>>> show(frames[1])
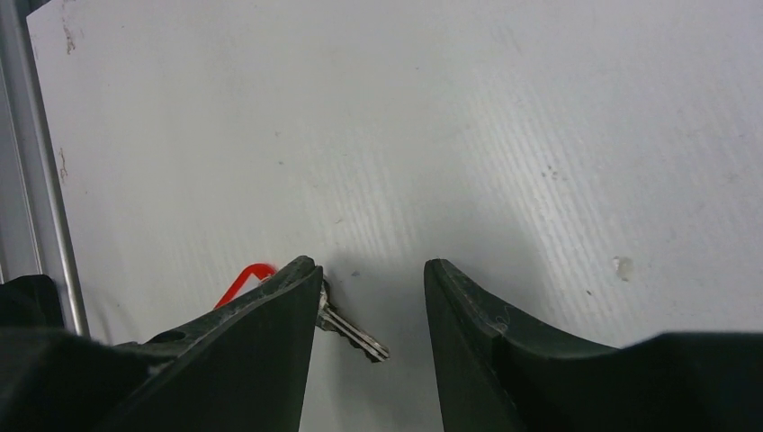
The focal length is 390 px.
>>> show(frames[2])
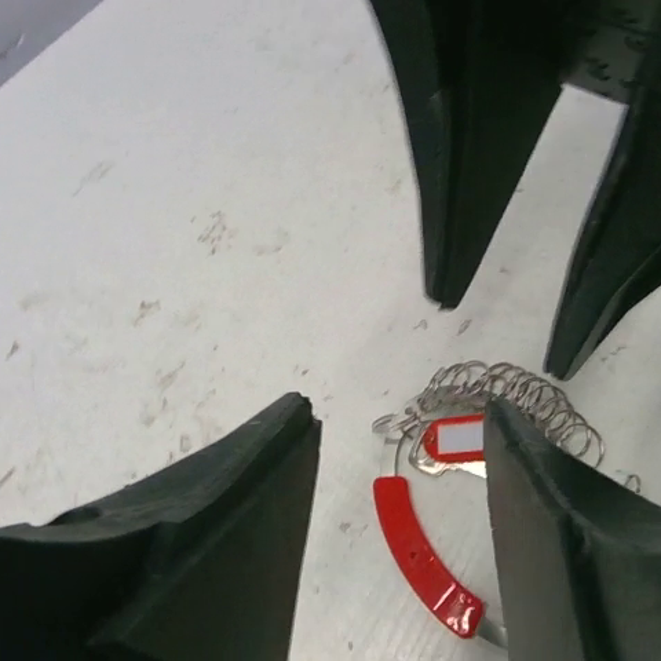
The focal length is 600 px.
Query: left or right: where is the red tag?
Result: Right.
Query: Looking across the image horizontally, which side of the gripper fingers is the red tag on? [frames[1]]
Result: Left.
